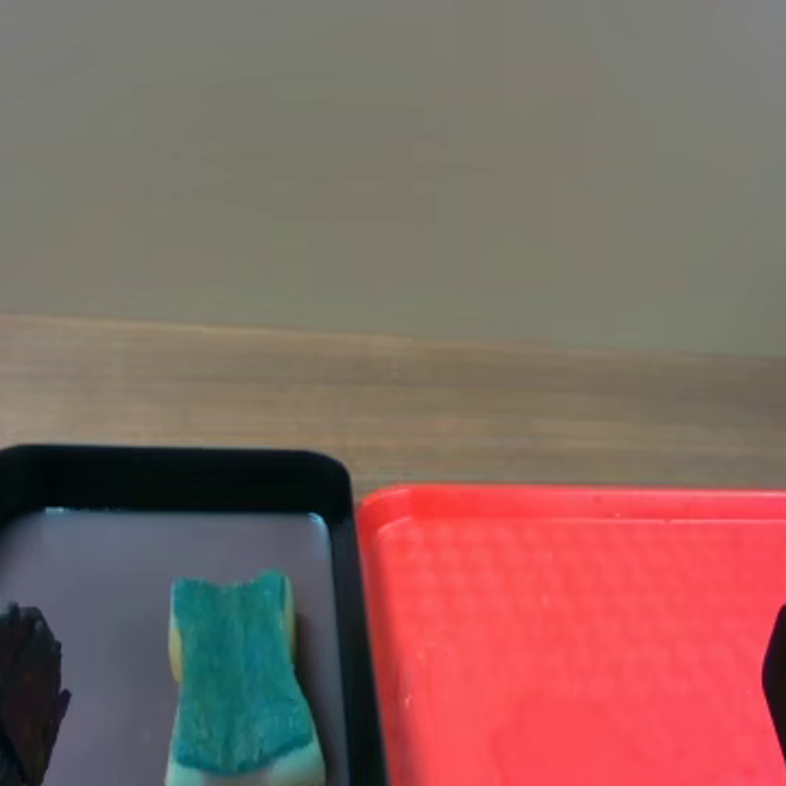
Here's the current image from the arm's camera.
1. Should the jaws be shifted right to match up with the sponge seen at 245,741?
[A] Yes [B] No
B
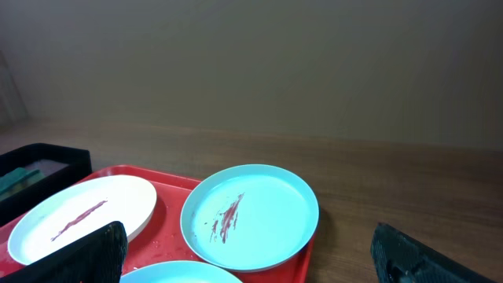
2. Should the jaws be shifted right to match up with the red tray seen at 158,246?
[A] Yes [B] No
B
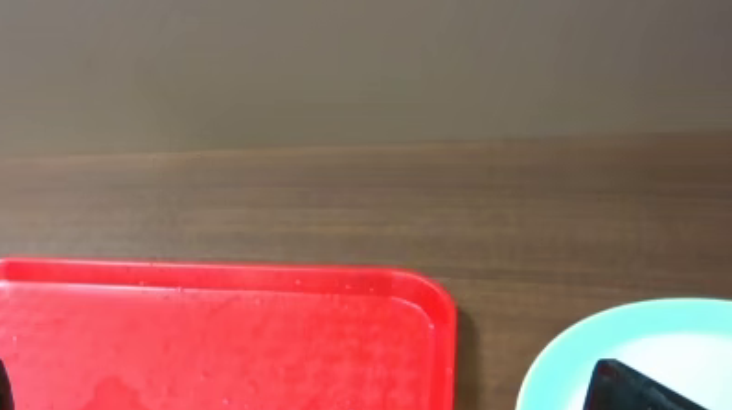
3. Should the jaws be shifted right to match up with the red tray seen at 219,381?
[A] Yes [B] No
B
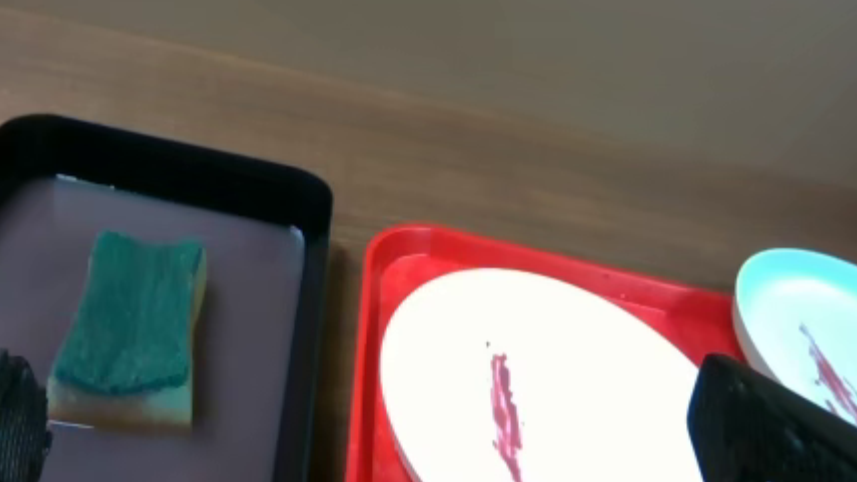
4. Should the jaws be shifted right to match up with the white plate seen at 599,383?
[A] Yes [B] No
A
